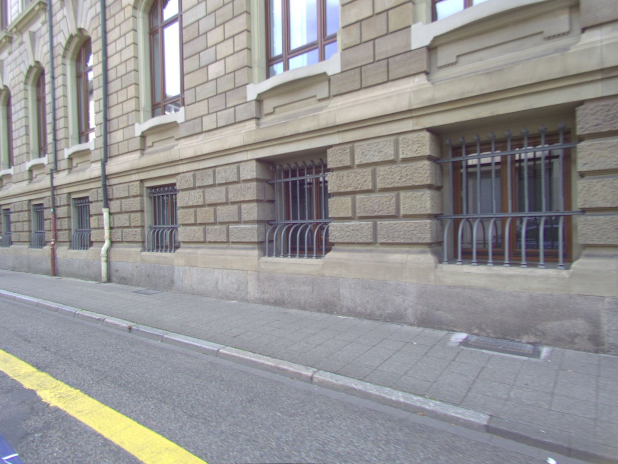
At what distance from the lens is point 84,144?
12605 mm

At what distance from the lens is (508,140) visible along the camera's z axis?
215 inches

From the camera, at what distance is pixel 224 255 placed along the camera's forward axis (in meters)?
7.68

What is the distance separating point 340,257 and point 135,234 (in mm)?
6186

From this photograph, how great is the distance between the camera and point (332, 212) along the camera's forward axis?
6239 millimetres

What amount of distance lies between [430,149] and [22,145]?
16009mm

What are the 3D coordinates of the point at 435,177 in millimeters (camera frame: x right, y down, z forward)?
(1710, -719, 5370)

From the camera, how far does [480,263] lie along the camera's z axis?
5.10 m

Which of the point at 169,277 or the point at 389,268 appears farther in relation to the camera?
the point at 169,277

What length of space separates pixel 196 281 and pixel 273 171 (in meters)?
2.86

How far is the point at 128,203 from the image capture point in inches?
389

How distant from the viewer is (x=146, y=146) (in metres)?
9.69

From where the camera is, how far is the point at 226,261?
762cm

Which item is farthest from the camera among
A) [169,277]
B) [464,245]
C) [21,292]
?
[21,292]

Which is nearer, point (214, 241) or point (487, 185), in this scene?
point (487, 185)

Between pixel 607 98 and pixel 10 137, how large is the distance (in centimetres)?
2074

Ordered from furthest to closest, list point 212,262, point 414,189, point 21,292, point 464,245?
1. point 21,292
2. point 212,262
3. point 464,245
4. point 414,189

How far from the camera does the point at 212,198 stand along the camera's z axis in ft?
26.0

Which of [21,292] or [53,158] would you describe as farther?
[53,158]

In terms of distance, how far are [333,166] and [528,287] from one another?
3.69 meters

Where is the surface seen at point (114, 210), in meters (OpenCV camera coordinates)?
(-5.36, -0.58, 10.29)

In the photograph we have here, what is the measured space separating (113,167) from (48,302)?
380cm

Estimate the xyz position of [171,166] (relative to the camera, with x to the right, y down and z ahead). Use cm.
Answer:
(-319, -148, 874)
